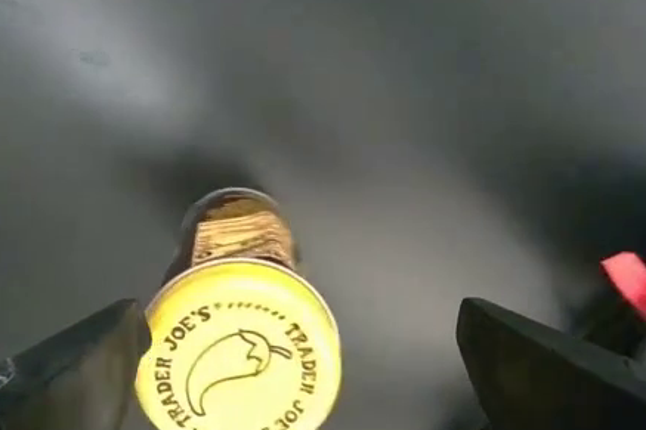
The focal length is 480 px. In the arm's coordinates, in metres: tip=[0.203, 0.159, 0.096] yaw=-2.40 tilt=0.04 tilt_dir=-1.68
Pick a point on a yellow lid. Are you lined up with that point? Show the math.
Yellow lid: at (235, 367)
Spot straight below the gripper: (310, 324)
Gap right in the image: about -0.017 m
Gap up in the image: about -0.006 m
Image right, in the arm's axes = (cos(yaw), sin(yaw)) = (cos(-2.40), sin(-2.40)) = (-0.737, -0.675)
Image up, in the arm's axes = (-sin(yaw), cos(yaw)) = (0.675, -0.737)
Move = gap right * image right + gap up * image up = -0.017 * (-0.737, -0.675) + (-0.006) * (0.675, -0.737) = (0.008, 0.016) m
Goal = tip + move = (0.203, 0.159) + (0.008, 0.016) = (0.211, 0.175) m
Distance to move = sqrt(0.008^2 + 0.016^2) = 0.018 m
Lined up (within 0.02 m)? 0.018 < 0.02, so yes
